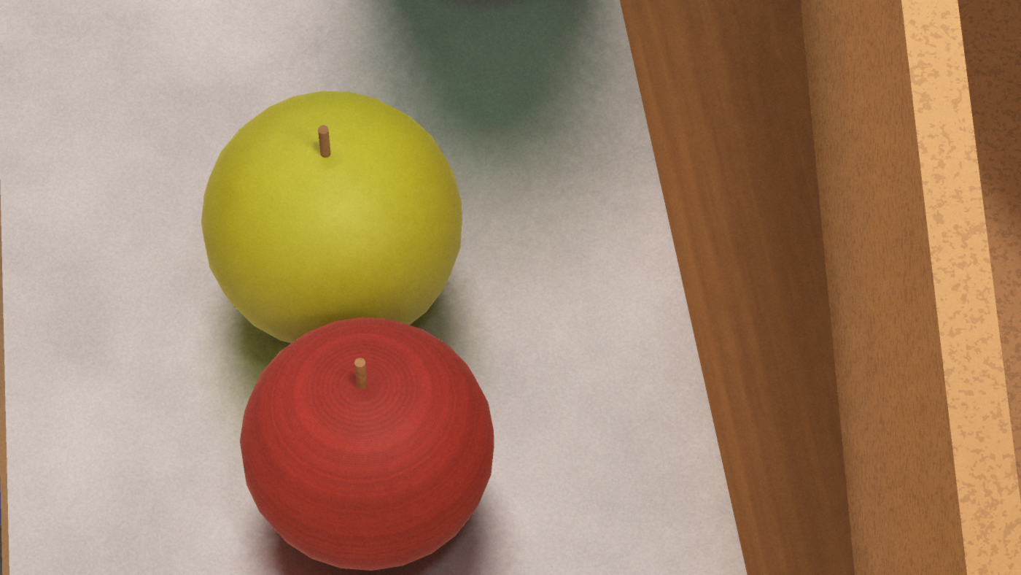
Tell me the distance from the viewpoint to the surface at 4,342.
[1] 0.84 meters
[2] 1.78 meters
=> 1
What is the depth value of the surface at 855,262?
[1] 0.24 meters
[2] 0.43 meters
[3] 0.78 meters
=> 3
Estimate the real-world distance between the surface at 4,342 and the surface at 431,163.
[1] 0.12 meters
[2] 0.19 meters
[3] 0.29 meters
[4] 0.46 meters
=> 1
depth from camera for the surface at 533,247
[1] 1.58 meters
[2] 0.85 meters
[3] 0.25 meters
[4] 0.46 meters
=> 2
